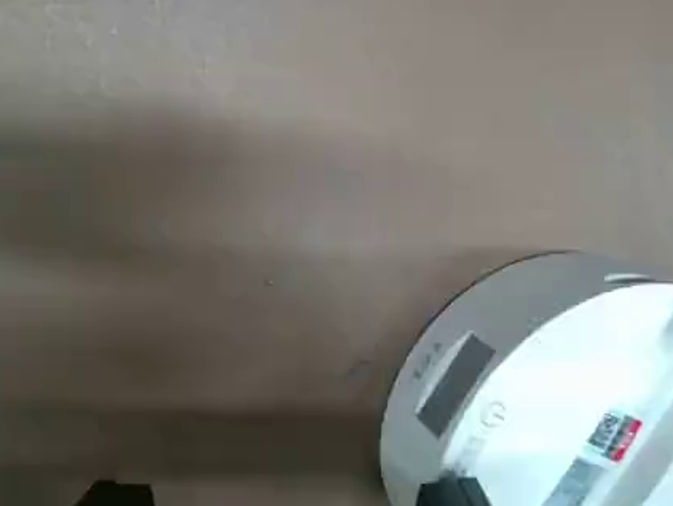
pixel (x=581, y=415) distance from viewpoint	6.6 inches
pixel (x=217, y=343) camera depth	6.6 inches
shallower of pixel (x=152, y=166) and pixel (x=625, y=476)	pixel (x=152, y=166)
